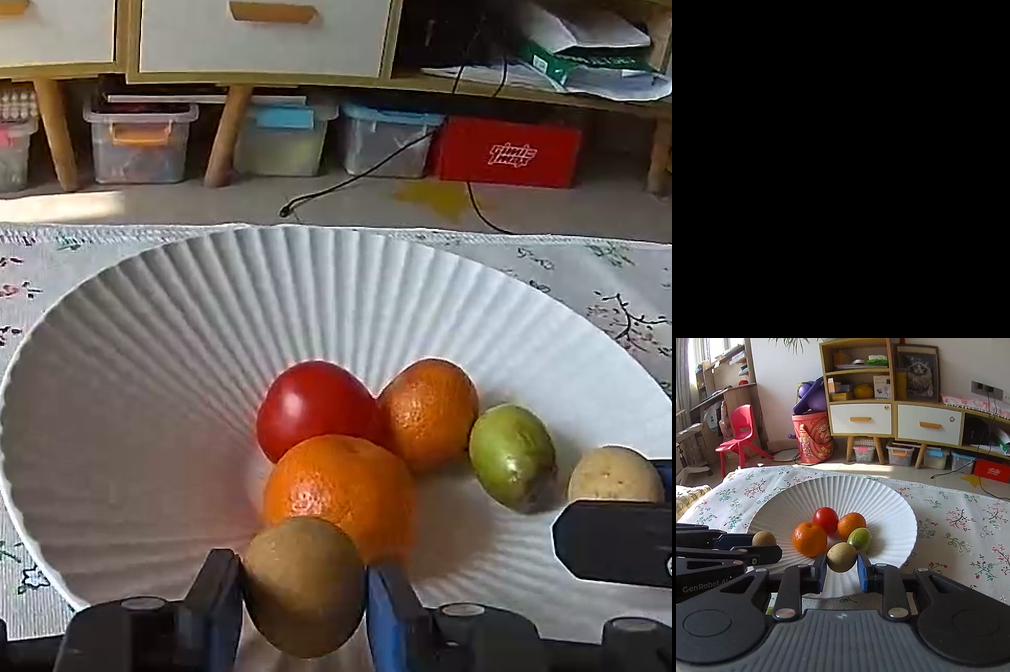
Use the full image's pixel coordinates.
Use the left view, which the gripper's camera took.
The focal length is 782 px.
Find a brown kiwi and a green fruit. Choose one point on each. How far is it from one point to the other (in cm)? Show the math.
Brown kiwi: at (305, 586), depth ≈ 13.8 cm
Green fruit: at (511, 456), depth ≈ 21.4 cm
Offset in the image plane ≈ 6.1 cm
Depth offset = 21.4 - 13.8 = 7.6 cm
Total distance = √(offset in the image plane² + depth offset²) = √(6.1² + 7.6²) = 9.7 cm
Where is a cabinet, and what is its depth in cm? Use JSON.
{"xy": [127, 3], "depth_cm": 90.5}
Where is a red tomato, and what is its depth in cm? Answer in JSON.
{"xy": [315, 408], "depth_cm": 21.9}
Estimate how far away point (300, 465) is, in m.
0.194
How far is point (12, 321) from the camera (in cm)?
28.7
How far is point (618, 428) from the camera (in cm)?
23.8
